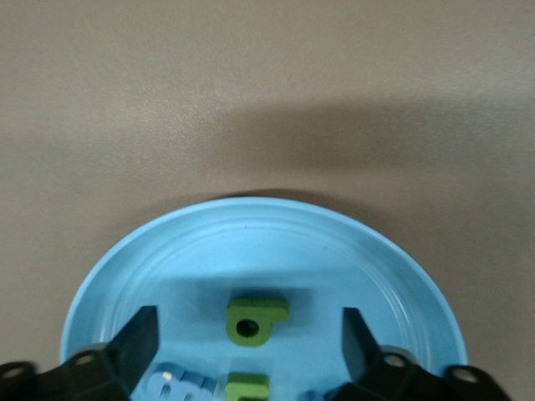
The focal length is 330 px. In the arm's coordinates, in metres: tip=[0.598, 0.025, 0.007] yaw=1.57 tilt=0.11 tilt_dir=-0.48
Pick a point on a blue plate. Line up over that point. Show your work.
Blue plate: pixel (252, 246)
Where the gripper would land: (250, 325)
Gap right in the image ~ 0.001 m
Gap up in the image ~ 0.040 m
Image right, in the arm's axes = (cos(yaw), sin(yaw)) = (cos(1.57), sin(1.57)) = (0.001, 1.000)
Image up, in the arm's axes = (-sin(yaw), cos(yaw)) = (-1.000, 0.001)
Move = gap right * image right + gap up * image up = 0.001 * (0.001, 1.000) + 0.040 * (-1.000, 0.001) = (-0.040, 0.001) m
Goal = tip + move = (0.598, 0.025) + (-0.040, 0.001) = (0.558, 0.026) m
Distance to move = sqrt((-0.040)**2 + 0.001**2) = 0.040 m
Lined up before the move (within 0.02 m)? 0.040 >= 0.02, so no
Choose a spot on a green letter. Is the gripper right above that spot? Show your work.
Green letter: pixel (257, 317)
Where the gripper would land: (250, 325)
Gap right in the image ~ 0.004 m
Gap up in the image ~ 0.005 m
Image right, in the arm's axes = (cos(yaw), sin(yaw)) = (cos(1.57), sin(1.57)) = (0.001, 1.000)
Image up, in the arm's axes = (-sin(yaw), cos(yaw)) = (-1.000, 0.001)
Move = gap right * image right + gap up * image up = 0.004 * (0.001, 1.000) + 0.005 * (-1.000, 0.001) = (-0.005, 0.004) m
Goal = tip + move = (0.598, 0.025) + (-0.005, 0.004) = (0.593, 0.029) m
Distance to move = sqrt((-0.005)**2 + 0.004**2) = 0.006 m
Lined up (within 0.02 m)? 0.006 < 0.02, so yes
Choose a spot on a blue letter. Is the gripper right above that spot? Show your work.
Blue letter: pixel (180, 385)
Where the gripper would land: (250, 325)
Gap right in the image ~ -0.041 m
Gap up in the image ~ -0.040 m
Image right, in the arm's axes = (cos(yaw), sin(yaw)) = (cos(1.57), sin(1.57)) = (0.001, 1.000)
Image up, in the arm's axes = (-sin(yaw), cos(yaw)) = (-1.000, 0.001)
Move = gap right * image right + gap up * image up = -0.041 * (0.001, 1.000) + (-0.040) * (-1.000, 0.001) = (0.040, -0.041) m
Goal = tip + move = (0.598, 0.025) + (0.040, -0.041) = (0.638, -0.016) m
Distance to move = sqrt(0.040**2 + (-0.041)**2) = 0.057 m
Lined up (within 0.02 m)? 0.057 >= 0.02, so no
